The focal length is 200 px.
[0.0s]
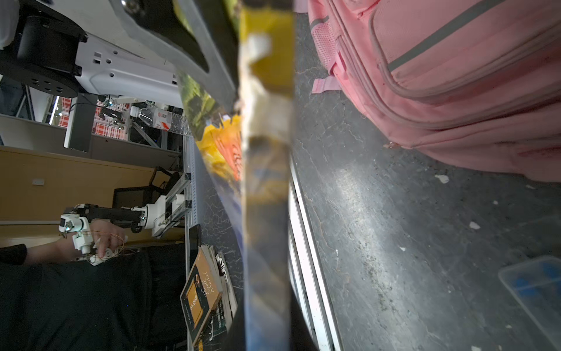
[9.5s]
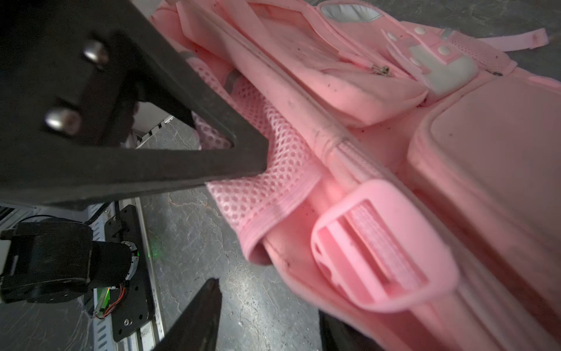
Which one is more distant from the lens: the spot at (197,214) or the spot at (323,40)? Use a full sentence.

Comparing the spot at (197,214) with the spot at (323,40), the object at greater depth is the spot at (197,214).

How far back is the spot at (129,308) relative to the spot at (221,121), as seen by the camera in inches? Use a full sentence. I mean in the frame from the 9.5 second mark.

The depth gap between the spot at (221,121) and the farther spot at (129,308) is 8.8 inches.

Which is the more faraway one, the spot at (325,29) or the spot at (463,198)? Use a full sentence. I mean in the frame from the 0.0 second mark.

Out of the spot at (325,29) and the spot at (463,198), the one further from the camera is the spot at (325,29).

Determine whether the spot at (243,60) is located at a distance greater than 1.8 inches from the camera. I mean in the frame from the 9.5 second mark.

Yes

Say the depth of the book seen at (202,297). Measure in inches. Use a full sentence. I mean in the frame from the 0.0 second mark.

The camera is separated from the book seen at (202,297) by 20.4 inches.

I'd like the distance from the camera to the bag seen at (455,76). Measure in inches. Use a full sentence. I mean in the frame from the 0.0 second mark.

The camera sees the bag seen at (455,76) at a depth of 6.7 inches.

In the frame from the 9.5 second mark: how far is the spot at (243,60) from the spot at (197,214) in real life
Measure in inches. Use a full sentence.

The straight-line distance between the spot at (197,214) and the spot at (243,60) is 11.1 inches.

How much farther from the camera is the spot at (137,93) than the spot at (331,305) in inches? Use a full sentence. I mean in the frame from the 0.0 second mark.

Compared with the spot at (331,305), the spot at (137,93) is farther from the lens by 2.9 inches.

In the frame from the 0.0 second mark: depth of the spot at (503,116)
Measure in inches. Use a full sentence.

The spot at (503,116) lies at roughly 6.1 inches from the camera.

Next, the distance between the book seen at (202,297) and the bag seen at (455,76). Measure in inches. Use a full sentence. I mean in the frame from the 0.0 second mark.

The distance from the book seen at (202,297) to the bag seen at (455,76) is 24.3 inches.

